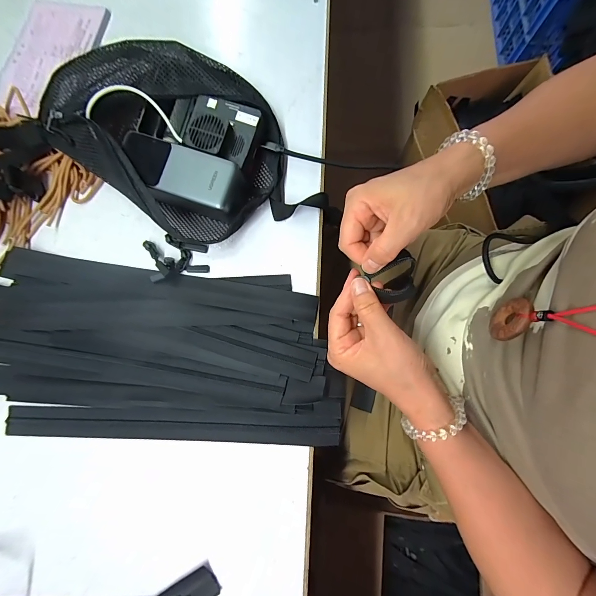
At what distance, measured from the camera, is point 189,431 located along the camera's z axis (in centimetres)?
30.7

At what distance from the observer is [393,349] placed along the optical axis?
0.238 metres

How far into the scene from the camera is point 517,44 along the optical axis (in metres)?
1.154

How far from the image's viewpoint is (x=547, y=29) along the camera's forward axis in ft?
3.388

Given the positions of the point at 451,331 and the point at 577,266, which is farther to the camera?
the point at 451,331

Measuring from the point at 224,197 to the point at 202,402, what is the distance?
21.4 cm

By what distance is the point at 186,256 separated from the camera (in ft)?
1.107

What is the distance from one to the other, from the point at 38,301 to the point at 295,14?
487 mm

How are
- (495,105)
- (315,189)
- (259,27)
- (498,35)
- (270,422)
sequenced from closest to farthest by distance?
(270,422) → (315,189) → (259,27) → (495,105) → (498,35)

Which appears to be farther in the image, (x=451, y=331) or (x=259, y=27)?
(x=259, y=27)

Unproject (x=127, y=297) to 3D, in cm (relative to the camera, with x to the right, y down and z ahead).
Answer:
(-19.0, 0.0, 32.8)

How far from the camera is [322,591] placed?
2.275 feet

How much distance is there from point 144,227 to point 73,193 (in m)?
0.098

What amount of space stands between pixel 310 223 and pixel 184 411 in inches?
9.75

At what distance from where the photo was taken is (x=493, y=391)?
260 mm

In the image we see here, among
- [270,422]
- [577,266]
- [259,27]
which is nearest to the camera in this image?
[577,266]

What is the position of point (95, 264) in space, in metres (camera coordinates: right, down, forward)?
(-0.236, -0.039, 0.343)

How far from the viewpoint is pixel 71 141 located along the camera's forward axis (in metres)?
0.325

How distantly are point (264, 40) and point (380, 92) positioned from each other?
1.655 meters

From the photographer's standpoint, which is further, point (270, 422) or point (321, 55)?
point (321, 55)

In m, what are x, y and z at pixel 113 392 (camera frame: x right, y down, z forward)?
(-0.194, 0.099, 0.308)

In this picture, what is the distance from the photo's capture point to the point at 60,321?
32.4 cm

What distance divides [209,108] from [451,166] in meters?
0.264
